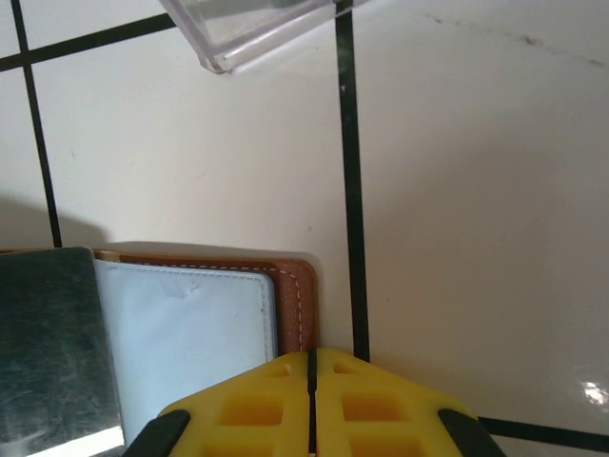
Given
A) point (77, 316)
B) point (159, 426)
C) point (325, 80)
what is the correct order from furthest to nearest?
point (77, 316) → point (325, 80) → point (159, 426)

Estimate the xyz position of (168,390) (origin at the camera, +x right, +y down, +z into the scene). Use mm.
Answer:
(-40, 47, 111)

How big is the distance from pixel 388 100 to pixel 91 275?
0.10 metres

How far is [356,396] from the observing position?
7.1 cm

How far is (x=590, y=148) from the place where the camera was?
0.07m

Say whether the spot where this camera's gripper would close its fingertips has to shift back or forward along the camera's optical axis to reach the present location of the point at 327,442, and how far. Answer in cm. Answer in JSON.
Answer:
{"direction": "back", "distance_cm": 3.7}

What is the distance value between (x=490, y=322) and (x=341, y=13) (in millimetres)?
74

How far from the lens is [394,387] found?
0.07 m

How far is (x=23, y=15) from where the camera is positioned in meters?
0.11

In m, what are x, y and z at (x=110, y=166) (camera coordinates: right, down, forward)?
(-0.057, -0.019, 0.109)

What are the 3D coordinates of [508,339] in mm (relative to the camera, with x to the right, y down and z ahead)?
(43, 23, 79)

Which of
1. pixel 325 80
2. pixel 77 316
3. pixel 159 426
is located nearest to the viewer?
pixel 159 426

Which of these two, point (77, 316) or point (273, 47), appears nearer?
point (273, 47)

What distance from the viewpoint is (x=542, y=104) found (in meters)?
0.07

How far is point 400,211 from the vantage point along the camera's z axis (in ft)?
0.27

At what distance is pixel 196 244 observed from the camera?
0.10m

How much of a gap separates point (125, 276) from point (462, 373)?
94mm

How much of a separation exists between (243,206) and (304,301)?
0.03 metres

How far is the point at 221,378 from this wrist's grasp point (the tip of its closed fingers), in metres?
0.03

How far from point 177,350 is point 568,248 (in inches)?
3.89

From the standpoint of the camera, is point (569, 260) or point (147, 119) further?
point (147, 119)

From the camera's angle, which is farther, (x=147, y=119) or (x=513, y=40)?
(x=147, y=119)

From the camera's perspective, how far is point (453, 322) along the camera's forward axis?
0.271 ft

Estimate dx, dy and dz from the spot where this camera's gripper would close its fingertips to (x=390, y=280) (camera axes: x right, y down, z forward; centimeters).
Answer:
(1.8, -2.3, -0.7)

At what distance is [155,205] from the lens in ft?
0.35

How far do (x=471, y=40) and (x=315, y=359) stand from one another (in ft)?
0.24

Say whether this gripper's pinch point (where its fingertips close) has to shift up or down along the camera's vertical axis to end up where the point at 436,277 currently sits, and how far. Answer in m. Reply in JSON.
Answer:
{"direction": "up", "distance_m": 0.025}
